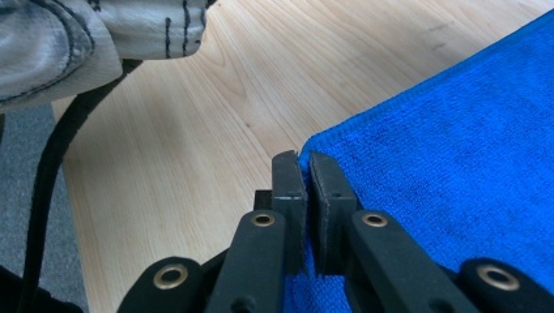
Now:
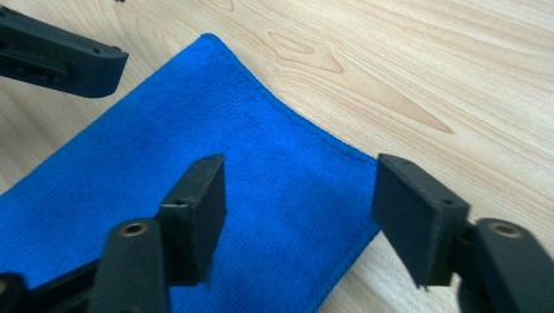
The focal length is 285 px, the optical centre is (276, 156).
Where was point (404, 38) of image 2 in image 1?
out of view
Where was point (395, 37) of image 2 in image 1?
out of view
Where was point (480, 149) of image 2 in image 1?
out of view
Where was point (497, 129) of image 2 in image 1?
out of view
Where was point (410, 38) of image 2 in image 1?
out of view
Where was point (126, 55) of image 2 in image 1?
moved
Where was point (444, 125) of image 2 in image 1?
out of view
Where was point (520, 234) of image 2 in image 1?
on the gripper
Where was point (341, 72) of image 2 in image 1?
out of view
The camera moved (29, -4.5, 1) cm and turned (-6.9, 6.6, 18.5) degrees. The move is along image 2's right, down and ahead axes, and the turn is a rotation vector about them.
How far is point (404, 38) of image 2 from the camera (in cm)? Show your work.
Same point in image 1: out of view, so can't triangulate
Estimated depth ≈ 18.8 cm
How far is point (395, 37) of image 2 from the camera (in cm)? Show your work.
Same point in image 1: out of view, so can't triangulate
Estimated depth ≈ 18.9 cm
